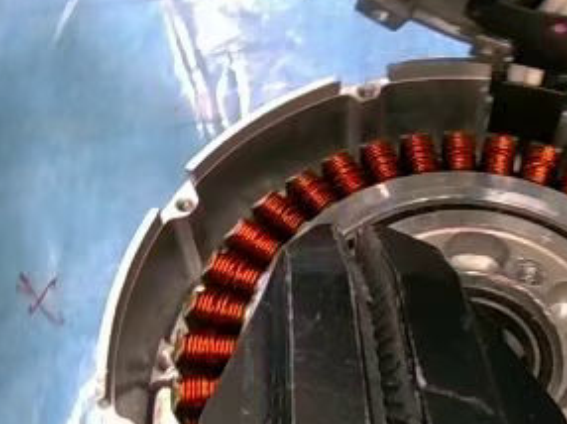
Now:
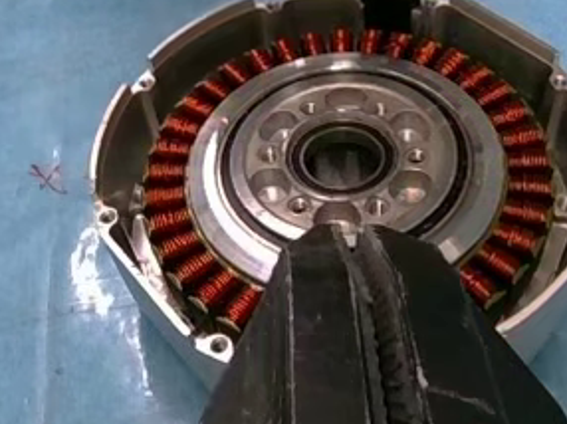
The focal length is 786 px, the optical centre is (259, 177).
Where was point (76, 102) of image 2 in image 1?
[84, 183]
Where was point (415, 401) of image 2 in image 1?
on the gripper
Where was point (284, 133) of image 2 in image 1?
hidden
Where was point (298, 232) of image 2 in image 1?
out of view
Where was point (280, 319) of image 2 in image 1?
on the gripper
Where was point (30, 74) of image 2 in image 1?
[26, 136]
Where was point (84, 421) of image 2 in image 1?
out of view
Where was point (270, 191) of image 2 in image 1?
hidden
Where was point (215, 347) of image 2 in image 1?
out of view
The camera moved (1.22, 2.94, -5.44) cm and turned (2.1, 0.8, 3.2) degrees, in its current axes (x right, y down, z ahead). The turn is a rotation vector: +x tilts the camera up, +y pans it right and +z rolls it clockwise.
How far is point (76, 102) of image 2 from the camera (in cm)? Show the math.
Same point in image 1: (84, 183)
Lens distortion: small
With the camera's turn undone = (84, 183) rotated by (-2.1, -0.8, -3.2) degrees = (74, 222)
Parallax in y = 222 − 102 = 120 px
Pixels from centre = 222 − 177 = 45 px
Depth = (focal length × move down − pixels from centre × move ahead) / parallax = (786 × 2.94 − 45 × (-5.44)) / 120 = (2310.84 − (-244.8)) / 120 = 2555.64 / 120 = 21.3 cm
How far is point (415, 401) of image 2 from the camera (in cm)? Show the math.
Same point in image 1: it moves with the camera, so can't triangulate
Estimated depth ≈ 6.5 cm
